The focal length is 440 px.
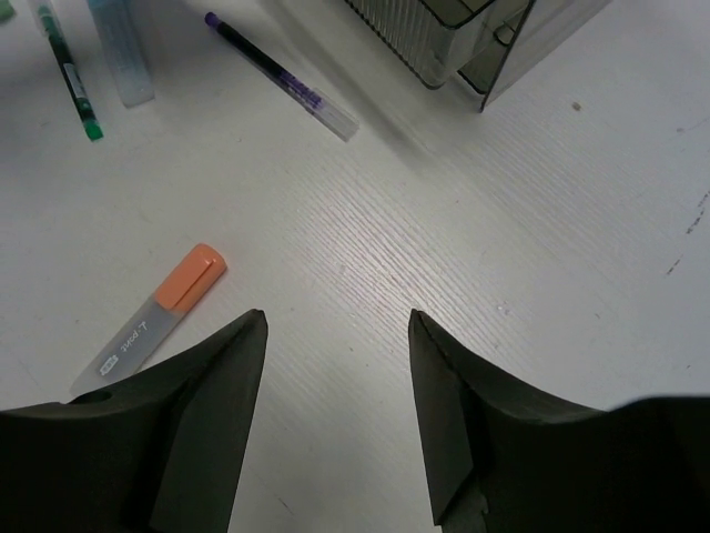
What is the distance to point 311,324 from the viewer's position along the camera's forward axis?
27.4cm

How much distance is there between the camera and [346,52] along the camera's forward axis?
0.315 meters

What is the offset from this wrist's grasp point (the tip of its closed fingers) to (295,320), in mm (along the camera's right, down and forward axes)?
(-31, 13, 126)

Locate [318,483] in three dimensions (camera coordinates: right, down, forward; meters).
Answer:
(-0.021, 0.124, 0.255)

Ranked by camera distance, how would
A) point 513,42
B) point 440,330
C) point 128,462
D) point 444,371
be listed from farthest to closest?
point 513,42 → point 440,330 → point 444,371 → point 128,462

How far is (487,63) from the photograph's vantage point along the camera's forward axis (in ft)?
0.936

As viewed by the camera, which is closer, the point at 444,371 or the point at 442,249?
the point at 444,371

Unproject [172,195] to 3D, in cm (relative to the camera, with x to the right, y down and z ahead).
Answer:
(-12.4, -5.2, 29.3)

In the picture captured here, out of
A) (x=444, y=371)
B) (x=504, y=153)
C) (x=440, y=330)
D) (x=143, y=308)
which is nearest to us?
(x=444, y=371)

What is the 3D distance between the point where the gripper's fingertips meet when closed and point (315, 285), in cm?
13.2

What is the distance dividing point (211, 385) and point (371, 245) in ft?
0.656

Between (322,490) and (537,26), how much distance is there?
0.975 ft

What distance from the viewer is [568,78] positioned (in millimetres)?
312

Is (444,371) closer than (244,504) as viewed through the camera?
Yes

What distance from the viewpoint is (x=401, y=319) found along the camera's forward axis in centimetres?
27.5

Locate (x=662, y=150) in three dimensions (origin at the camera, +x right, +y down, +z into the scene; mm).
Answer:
(215, -86, 300)

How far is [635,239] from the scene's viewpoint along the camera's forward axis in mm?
287

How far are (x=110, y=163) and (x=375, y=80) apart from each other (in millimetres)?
195

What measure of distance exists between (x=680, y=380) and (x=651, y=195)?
122 mm

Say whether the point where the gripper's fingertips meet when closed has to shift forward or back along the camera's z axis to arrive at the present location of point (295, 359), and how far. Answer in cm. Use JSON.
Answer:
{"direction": "forward", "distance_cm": 12.1}

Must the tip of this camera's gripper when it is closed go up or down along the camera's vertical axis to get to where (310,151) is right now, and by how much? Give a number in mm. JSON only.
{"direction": "up", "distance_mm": 100}

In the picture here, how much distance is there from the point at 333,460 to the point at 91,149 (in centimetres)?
26.4

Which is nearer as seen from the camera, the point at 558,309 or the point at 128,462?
the point at 128,462

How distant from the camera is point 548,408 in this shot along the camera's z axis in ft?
0.232

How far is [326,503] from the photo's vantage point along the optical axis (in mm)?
252

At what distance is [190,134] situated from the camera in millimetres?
302

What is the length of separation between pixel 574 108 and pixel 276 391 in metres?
0.282
